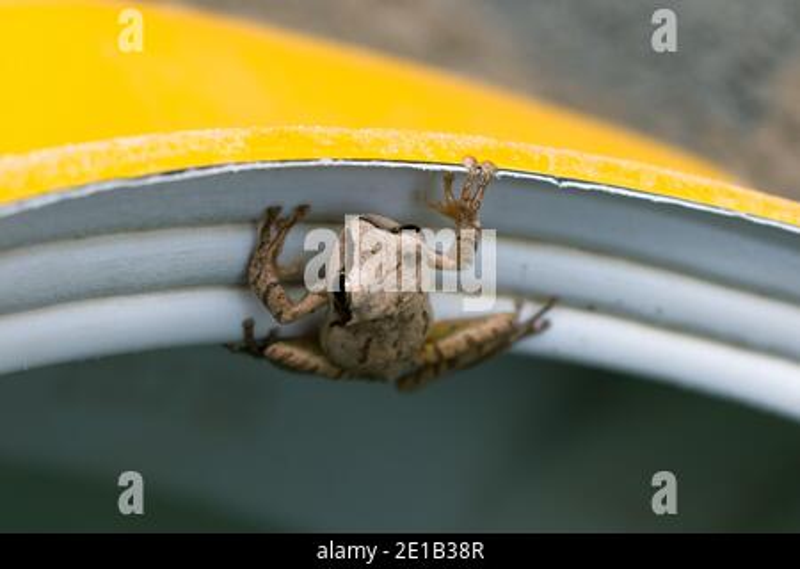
[request] Depth of the frog from the viewer?
[reply] 17.2 centimetres
[request] Depth of the point at [329, 472] from the viewer?
[reply] 18.7 centimetres
[request] Depth of the point at [269, 249] from the viewer?
[reply] 15.2 centimetres
[request] Depth of the point at [450, 368] from the viewer?
[reply] 18.2 centimetres
[request] Depth of the point at [713, 203] from the viewer?
[reply] 15.3 centimetres
[request] How distant is the point at [329, 472] from the frog @ [374, 310]?
[reply] 2.4 centimetres
[request] Based on this photo, what's the distance between the point at [713, 203] and the point at [269, 249]?
[reply] 4.1 centimetres
